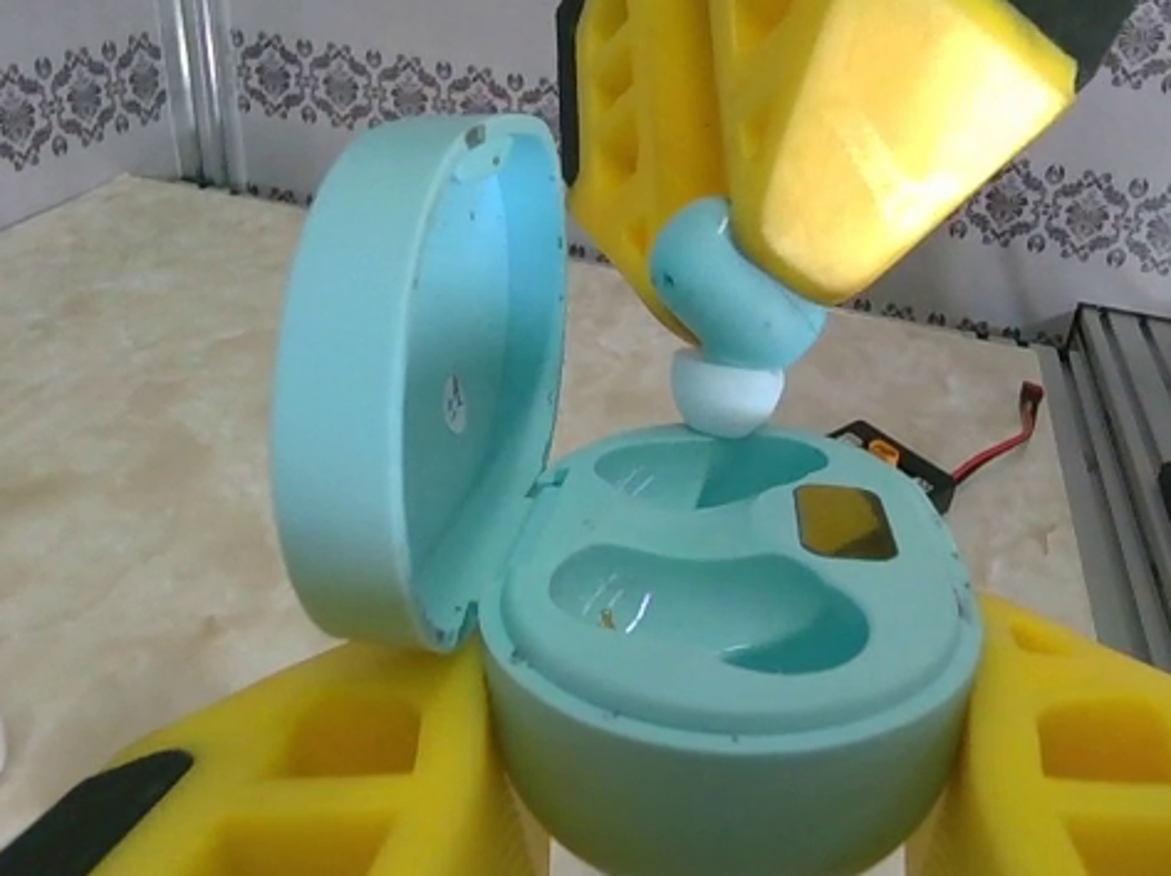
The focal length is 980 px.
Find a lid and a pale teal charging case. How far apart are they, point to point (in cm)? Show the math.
Lid: pixel (419, 228), depth ≈ 6.0 cm
Pale teal charging case: pixel (731, 701), depth ≈ 6.2 cm
Difference across the image ≈ 3.6 cm
Depth difference = 6.2 − 6.0 = 0.2 cm
Distance = √(difference across the image² + depth difference²) = √(3.6² + 0.2²) = 3.6 cm
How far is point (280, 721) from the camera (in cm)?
6.6
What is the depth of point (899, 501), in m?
0.093
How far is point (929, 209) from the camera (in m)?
0.103
